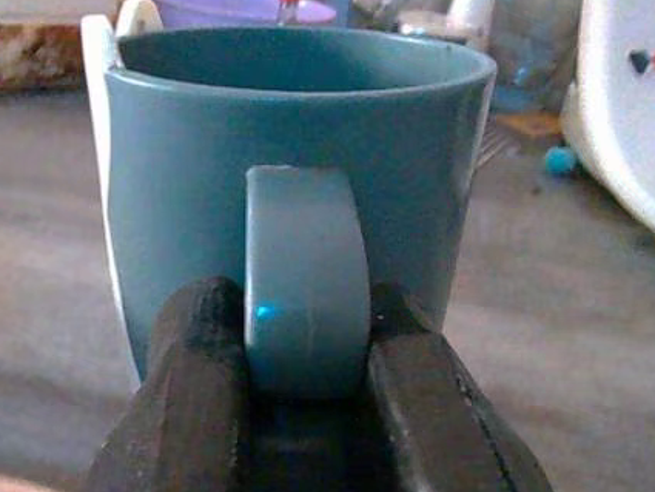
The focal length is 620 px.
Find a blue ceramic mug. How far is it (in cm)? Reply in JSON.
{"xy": [292, 162], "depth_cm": 9.7}
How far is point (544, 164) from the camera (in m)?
0.389
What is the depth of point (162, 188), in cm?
10.7
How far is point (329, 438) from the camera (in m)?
0.078
